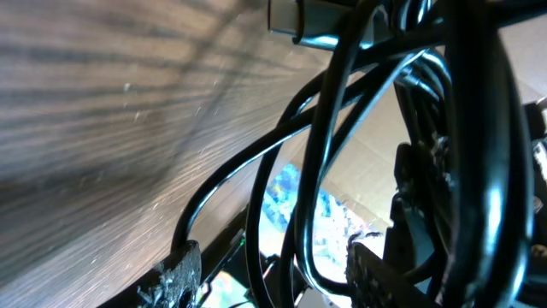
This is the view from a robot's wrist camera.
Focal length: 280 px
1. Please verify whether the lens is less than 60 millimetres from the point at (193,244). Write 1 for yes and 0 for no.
0
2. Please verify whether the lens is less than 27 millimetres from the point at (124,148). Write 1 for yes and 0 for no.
0
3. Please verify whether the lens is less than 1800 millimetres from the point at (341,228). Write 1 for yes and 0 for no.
1
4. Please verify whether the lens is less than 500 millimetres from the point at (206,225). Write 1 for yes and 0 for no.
1
